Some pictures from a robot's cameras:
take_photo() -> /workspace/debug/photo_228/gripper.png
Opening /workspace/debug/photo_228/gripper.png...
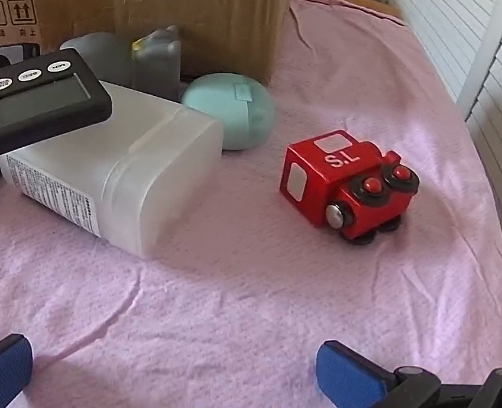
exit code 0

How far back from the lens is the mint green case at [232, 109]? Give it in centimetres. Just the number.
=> 22.3
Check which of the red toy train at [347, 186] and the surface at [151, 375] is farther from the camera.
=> red toy train at [347, 186]
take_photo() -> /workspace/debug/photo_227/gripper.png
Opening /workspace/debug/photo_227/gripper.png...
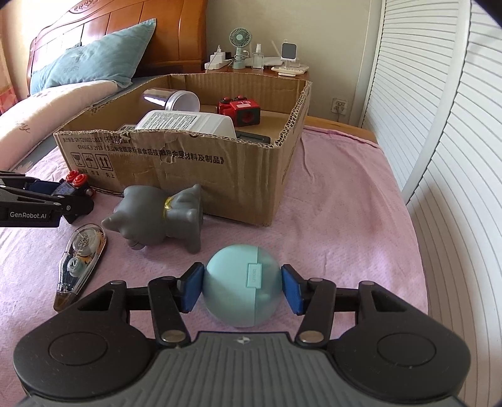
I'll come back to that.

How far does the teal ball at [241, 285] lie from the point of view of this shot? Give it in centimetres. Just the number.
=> 11.4
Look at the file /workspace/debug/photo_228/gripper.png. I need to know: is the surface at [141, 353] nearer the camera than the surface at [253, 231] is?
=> yes
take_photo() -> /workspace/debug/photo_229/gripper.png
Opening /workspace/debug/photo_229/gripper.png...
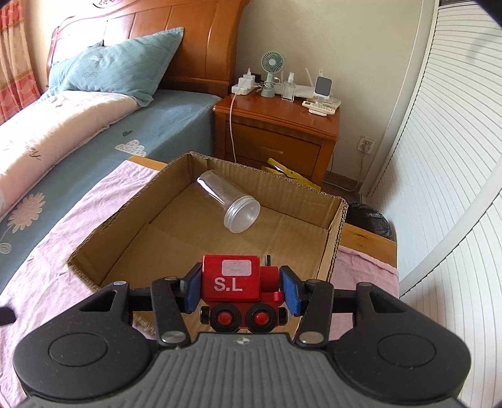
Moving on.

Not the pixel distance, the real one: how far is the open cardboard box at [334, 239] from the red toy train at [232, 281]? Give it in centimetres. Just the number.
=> 18.1
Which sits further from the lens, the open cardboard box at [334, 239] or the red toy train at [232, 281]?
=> open cardboard box
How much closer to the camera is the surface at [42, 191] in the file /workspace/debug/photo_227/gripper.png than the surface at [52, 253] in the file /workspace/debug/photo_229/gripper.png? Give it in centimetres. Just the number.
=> 9.8
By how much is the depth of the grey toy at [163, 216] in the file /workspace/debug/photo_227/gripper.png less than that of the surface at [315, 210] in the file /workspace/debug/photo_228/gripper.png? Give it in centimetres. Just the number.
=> 3.3
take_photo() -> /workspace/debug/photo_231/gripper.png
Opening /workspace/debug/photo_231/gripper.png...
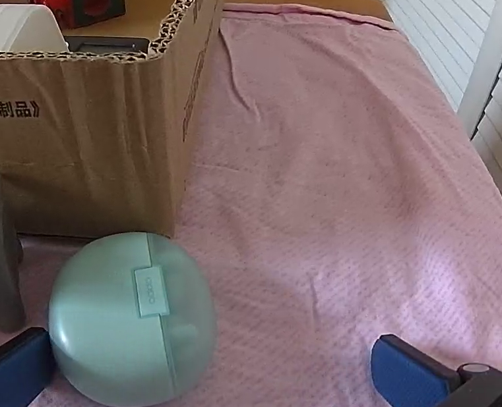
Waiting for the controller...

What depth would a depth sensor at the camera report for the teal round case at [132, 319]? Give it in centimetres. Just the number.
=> 11.5
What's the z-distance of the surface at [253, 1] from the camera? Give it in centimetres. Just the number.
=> 34.9
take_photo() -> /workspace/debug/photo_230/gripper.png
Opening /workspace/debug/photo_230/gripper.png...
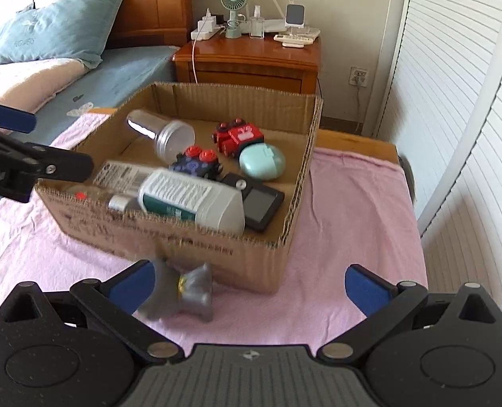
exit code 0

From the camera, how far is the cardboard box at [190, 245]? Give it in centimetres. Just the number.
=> 22.3
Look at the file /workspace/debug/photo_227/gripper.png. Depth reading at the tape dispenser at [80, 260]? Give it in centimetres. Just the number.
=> 15.7
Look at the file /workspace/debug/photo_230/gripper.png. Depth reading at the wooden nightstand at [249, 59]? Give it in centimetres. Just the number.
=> 84.2
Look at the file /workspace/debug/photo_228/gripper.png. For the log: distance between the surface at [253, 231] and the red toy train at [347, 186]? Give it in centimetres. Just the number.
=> 4.6
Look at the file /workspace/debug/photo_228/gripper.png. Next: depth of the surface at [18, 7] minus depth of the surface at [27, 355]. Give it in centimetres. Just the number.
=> 12.2
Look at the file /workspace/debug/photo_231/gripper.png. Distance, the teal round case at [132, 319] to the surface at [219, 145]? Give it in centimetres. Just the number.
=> 12.3
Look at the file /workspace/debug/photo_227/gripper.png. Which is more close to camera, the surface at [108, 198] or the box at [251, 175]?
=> box at [251, 175]
